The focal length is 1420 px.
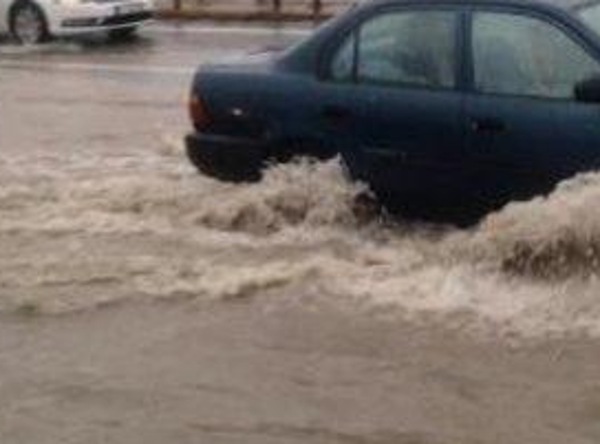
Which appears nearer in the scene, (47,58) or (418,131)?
(418,131)

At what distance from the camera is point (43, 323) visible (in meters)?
6.61

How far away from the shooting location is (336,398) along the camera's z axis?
540 centimetres

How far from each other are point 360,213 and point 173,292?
1110 mm

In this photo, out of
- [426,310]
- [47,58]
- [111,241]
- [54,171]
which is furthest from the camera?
[47,58]

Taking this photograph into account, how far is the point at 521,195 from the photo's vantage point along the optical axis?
21.9 feet

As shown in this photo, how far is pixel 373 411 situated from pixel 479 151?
6.33 feet

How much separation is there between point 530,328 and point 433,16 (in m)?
1.90

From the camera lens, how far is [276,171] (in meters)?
7.57

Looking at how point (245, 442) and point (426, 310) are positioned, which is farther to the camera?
point (426, 310)

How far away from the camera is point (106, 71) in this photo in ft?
50.0

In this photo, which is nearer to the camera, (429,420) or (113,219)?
(429,420)

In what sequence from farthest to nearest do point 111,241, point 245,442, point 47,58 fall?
1. point 47,58
2. point 111,241
3. point 245,442

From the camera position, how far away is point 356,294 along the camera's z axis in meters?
6.57

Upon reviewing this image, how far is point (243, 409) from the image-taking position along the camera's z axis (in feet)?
17.6

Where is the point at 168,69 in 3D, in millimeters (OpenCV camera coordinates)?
(-1378, -1605, 15099)

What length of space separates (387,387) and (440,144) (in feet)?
5.92

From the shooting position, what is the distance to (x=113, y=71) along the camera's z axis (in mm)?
15191

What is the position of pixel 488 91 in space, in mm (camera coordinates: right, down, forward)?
(902, -622, 6764)

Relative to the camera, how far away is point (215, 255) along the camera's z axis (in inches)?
294

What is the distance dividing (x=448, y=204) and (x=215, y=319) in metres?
1.32

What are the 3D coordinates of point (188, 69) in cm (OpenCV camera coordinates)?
(-116, -159, 1497)

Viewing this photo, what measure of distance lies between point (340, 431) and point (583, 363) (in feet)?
3.41
